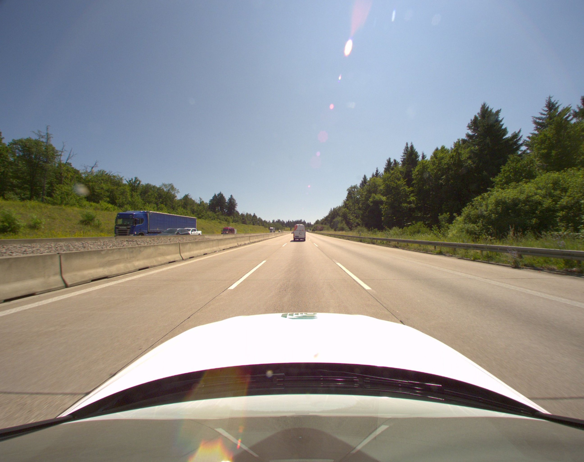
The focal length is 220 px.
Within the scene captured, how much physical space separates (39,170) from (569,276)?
87.1 metres

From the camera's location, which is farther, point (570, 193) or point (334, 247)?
point (334, 247)

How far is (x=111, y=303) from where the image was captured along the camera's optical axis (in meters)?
4.75

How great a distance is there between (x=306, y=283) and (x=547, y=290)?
6.06m

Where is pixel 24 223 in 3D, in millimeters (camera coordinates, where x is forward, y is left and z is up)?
(24913, 30920, 672)

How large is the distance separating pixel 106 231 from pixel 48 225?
7.73 meters

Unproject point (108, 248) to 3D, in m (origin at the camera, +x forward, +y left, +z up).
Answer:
(9.59, 8.23, -0.80)

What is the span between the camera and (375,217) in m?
62.9

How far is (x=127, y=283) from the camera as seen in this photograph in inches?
265

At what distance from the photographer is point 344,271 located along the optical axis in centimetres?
850

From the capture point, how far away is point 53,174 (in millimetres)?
55858

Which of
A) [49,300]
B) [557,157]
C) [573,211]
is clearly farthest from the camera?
[557,157]

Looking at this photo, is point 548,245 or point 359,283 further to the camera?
point 548,245

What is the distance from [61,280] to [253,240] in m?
26.5

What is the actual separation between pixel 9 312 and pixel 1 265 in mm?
1847

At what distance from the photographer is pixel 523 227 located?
536 inches

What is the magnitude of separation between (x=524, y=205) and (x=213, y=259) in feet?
64.9

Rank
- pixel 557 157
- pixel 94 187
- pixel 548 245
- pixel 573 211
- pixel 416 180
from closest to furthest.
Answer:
pixel 548 245
pixel 573 211
pixel 557 157
pixel 416 180
pixel 94 187

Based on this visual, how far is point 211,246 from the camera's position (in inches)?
667

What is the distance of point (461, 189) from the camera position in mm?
47459

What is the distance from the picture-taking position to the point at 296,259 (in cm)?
1226

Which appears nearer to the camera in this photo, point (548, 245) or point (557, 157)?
point (548, 245)

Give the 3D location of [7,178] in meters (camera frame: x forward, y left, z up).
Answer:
(55.23, 72.96, 12.84)
